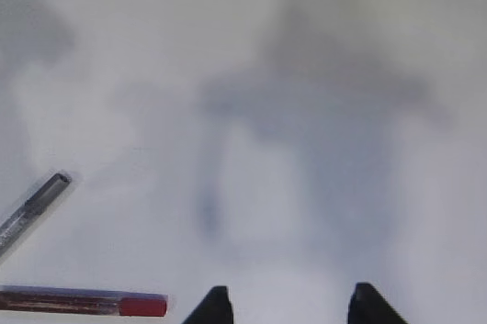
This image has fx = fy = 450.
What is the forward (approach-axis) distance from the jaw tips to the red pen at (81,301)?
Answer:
0.186 meters.
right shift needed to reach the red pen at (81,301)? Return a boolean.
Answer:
False
